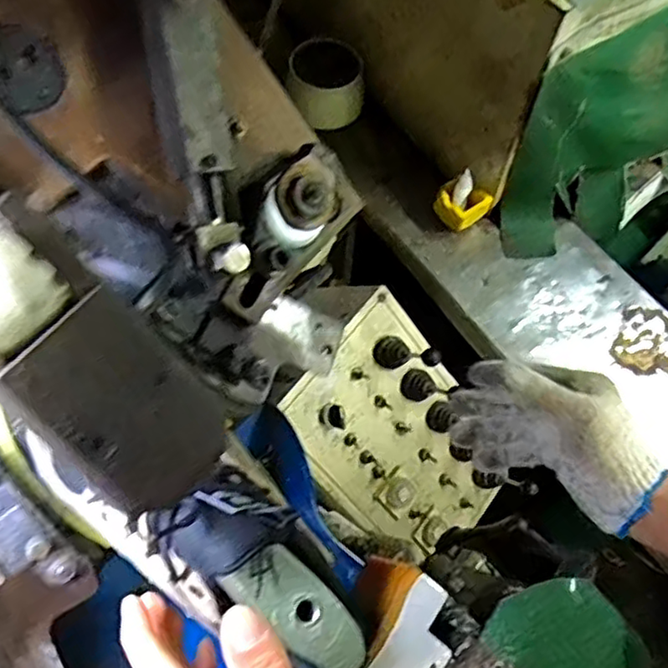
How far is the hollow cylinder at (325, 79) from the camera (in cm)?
96.3
